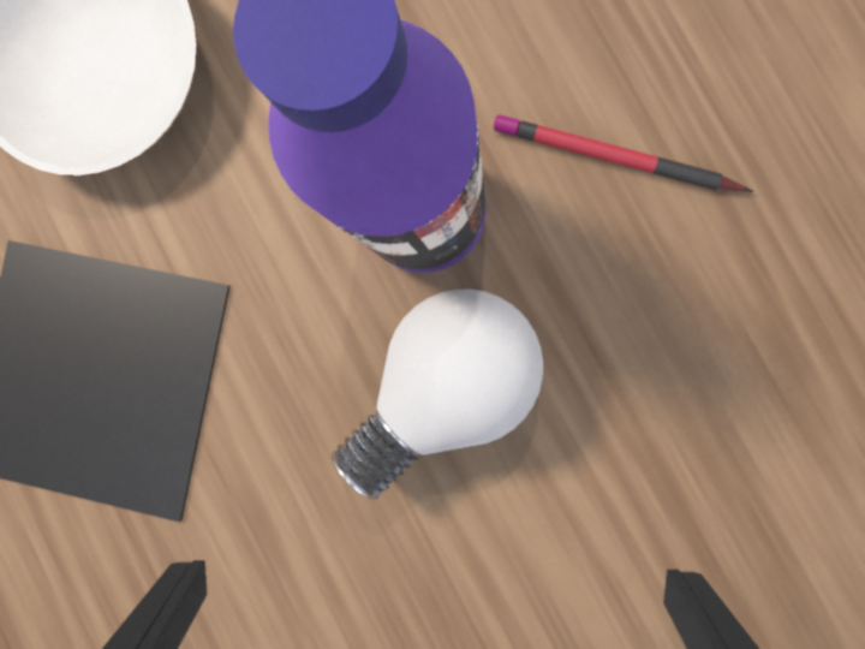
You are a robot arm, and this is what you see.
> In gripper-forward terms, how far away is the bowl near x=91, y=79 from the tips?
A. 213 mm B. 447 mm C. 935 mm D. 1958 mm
A
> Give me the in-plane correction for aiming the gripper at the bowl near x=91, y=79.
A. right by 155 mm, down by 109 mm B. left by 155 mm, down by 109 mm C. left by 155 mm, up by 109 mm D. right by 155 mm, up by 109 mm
C
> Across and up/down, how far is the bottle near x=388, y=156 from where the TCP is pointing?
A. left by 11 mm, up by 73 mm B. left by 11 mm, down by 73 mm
A
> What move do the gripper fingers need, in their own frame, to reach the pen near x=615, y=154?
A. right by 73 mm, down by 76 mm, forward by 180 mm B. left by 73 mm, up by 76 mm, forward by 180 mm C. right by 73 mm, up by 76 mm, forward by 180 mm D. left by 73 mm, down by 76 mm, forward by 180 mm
C
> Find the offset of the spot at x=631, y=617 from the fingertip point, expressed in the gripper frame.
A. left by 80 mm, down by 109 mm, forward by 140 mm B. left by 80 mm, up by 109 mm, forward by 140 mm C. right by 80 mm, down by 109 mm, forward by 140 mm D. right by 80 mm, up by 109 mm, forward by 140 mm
C
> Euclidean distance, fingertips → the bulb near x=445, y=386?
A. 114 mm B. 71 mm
A
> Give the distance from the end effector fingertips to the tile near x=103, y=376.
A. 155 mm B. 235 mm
B
